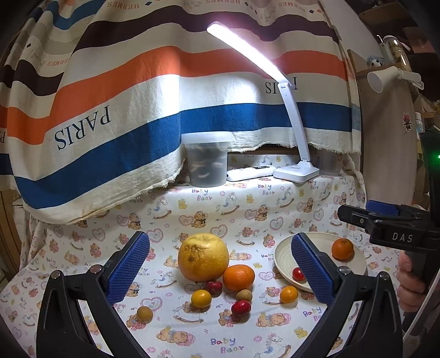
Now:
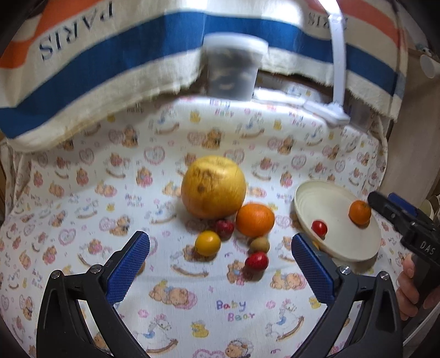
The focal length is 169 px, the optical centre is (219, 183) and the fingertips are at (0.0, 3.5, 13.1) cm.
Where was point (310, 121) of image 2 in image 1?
[278, 187]
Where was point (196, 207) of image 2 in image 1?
[190, 273]
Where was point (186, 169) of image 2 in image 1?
[180, 245]
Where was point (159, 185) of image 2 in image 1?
[161, 258]
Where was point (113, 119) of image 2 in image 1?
[119, 207]
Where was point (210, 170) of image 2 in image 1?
[196, 245]
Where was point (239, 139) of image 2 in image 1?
[220, 216]
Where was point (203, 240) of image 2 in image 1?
[197, 295]
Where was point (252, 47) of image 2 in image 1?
[217, 139]
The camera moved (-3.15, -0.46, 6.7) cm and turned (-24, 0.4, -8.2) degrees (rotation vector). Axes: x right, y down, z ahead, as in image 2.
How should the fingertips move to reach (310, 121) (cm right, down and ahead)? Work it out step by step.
Same point in image 1: (278, 187)
Lens distortion: too large to triangulate
Depth ≈ 25.7 cm
Right of the camera ≈ 16.3 cm
Down from the camera ≈ -11.1 cm
From the fingertips = (right, down, depth) - fingertips = (16.3, -11.1, 25.7) - (0.0, 3.5, 13.1) = (16.3, -14.6, 12.6) cm
Would the fingertips close on that exact spot? no
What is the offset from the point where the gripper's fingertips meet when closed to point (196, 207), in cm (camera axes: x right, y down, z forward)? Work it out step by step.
Same point in image 1: (190, 273)
Lens distortion: too large to triangulate
Depth ≈ 20.1 cm
Right of the camera = (x - centre x) × depth / focal length = (196 - 219) × 20.1 / 169 = -2.7 cm
Down from the camera = (y - centre y) × depth / focal length = (207 - 183) × 20.1 / 169 = 2.9 cm
From the fingertips = (right, down, depth) - fingertips = (-2.7, 2.9, 20.1) - (0.0, 3.5, 13.1) = (-2.7, -0.6, 7.0) cm
Would the fingertips close on that exact spot? no
